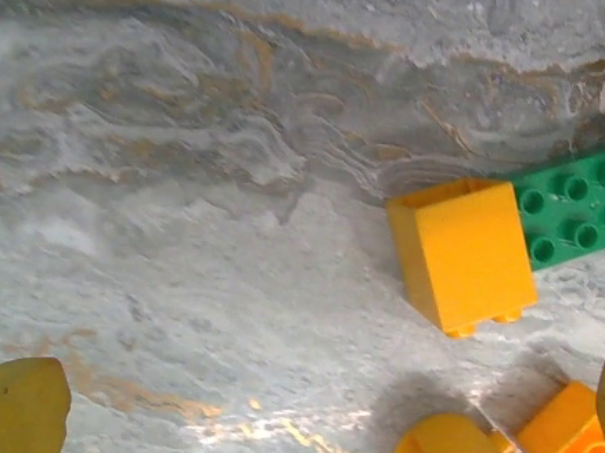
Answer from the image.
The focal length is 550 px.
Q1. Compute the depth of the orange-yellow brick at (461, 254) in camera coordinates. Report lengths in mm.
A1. 160

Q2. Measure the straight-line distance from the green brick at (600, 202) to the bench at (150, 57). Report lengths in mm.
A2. 155

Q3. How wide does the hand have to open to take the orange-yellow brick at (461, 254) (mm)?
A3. 41

